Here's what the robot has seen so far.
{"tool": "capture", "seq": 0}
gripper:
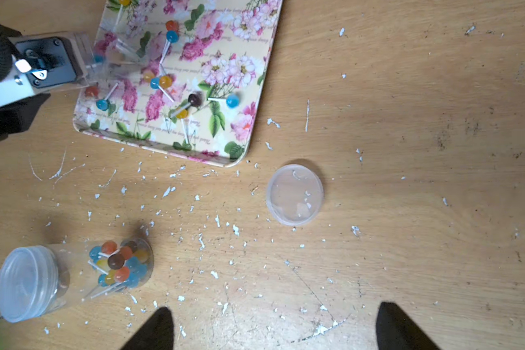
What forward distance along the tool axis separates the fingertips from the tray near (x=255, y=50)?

27.0 centimetres

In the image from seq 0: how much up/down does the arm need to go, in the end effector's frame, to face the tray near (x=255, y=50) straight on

up by 5.8 centimetres

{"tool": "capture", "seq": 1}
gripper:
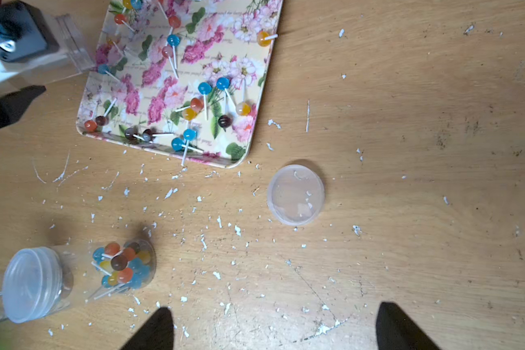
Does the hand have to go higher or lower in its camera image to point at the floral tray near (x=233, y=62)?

up

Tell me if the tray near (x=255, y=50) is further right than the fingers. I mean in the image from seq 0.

nope

